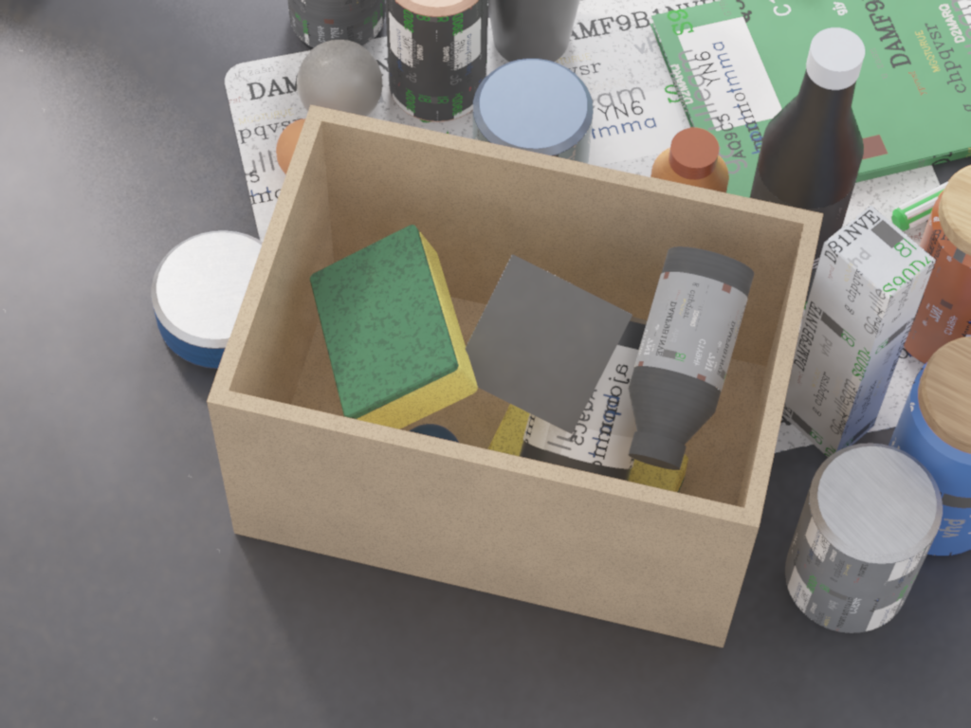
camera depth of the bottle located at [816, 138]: 1.26 meters
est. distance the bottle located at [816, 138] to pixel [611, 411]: 0.20 meters
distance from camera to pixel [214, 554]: 1.32 meters
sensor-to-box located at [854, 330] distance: 1.23 meters
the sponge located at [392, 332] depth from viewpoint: 1.23 meters
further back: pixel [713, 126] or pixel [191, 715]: pixel [713, 126]
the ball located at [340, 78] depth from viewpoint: 1.42 meters
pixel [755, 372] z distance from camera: 1.38 meters
